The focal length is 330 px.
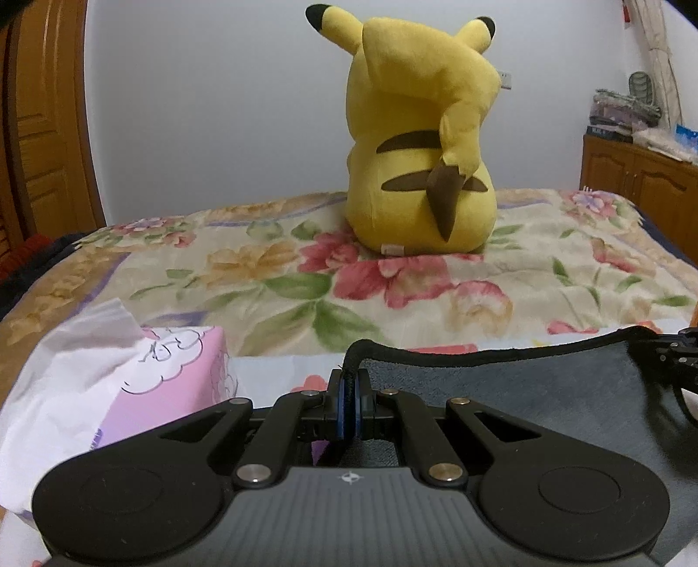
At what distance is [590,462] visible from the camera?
52 millimetres

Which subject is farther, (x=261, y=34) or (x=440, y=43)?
(x=261, y=34)

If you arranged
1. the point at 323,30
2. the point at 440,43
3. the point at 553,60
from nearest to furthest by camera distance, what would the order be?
the point at 440,43 < the point at 323,30 < the point at 553,60

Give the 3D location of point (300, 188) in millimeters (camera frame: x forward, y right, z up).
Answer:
(1383, -233, 508)

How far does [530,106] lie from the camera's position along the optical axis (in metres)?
1.22

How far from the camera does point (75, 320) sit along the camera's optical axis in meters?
0.13

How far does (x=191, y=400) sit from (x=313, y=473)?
11.0 cm

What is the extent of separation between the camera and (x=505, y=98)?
1209mm

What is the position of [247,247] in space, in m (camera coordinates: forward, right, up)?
(0.517, -0.176, 0.091)

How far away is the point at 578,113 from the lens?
3.969 ft

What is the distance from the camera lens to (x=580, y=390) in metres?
0.19

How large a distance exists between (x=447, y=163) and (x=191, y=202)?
136.6cm

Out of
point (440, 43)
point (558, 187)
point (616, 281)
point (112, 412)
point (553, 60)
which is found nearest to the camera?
point (112, 412)

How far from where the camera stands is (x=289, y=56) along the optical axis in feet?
3.49

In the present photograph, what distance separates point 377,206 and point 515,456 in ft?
1.30

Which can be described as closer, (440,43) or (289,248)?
(440,43)

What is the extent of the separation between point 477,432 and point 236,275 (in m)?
0.41

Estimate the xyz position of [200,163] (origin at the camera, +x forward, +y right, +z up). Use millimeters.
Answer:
(1266, -690, 631)

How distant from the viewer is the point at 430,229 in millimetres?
412

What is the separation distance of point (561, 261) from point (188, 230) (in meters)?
0.68

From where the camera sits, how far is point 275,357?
25.4 cm

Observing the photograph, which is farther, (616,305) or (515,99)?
(515,99)

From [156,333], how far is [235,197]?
135.7 centimetres
